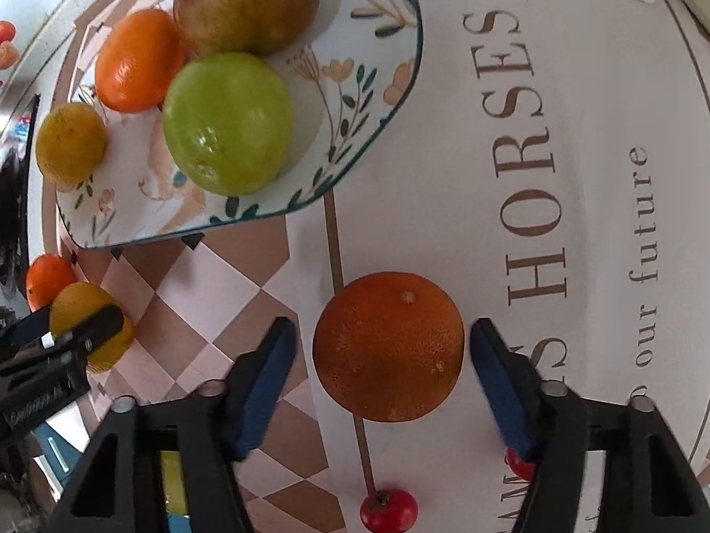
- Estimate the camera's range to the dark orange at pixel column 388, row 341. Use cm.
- I'd say 9.2 centimetres.
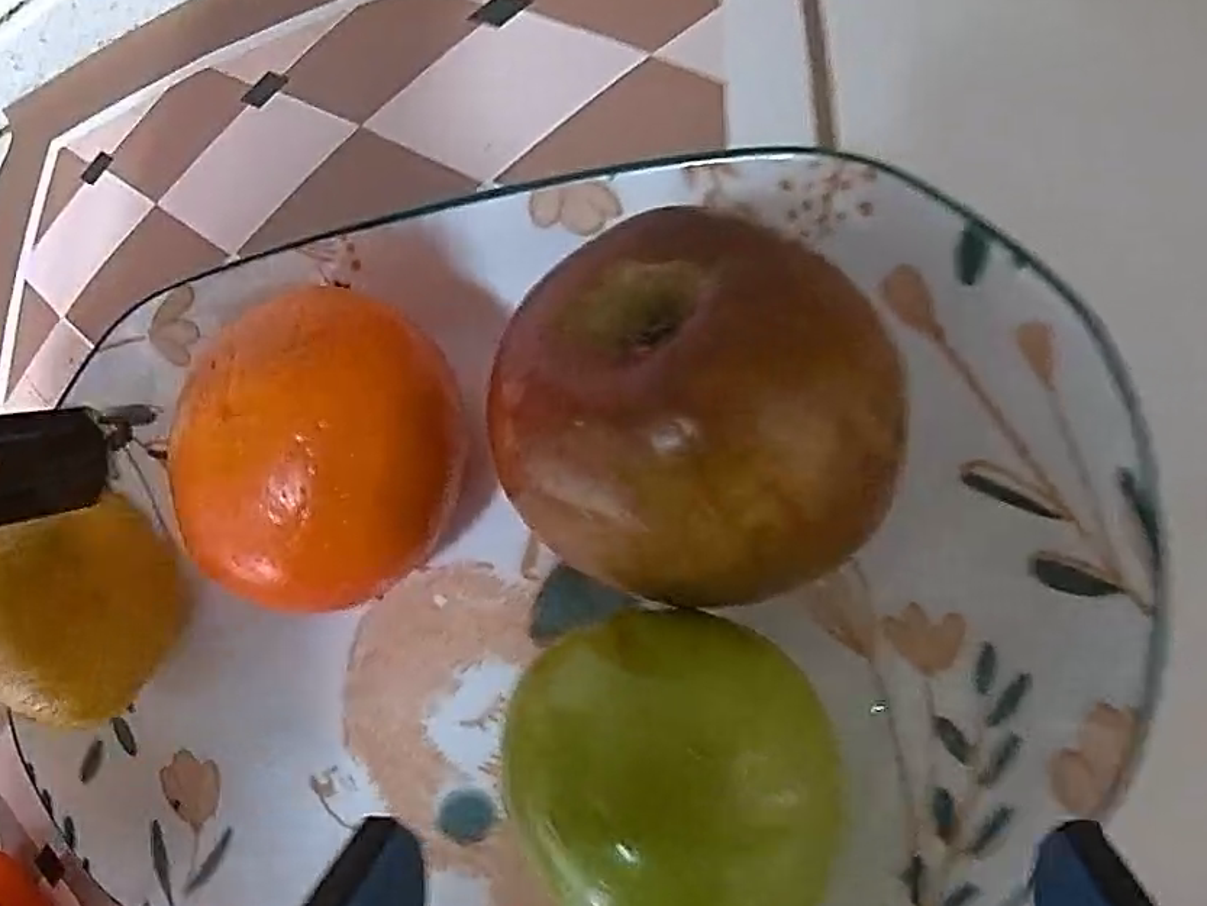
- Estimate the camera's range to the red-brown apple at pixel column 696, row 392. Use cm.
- I'd say 11.6 centimetres.
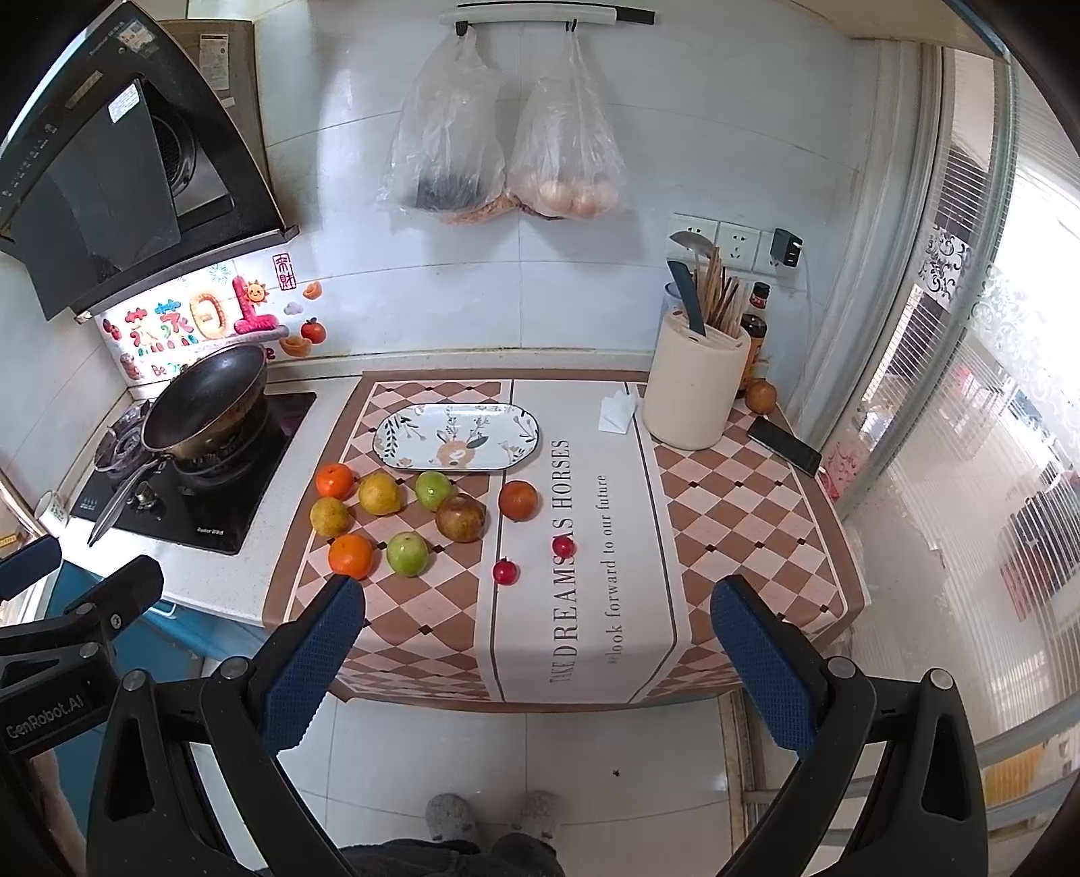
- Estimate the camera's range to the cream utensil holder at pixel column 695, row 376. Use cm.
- I'd say 59.3 centimetres.
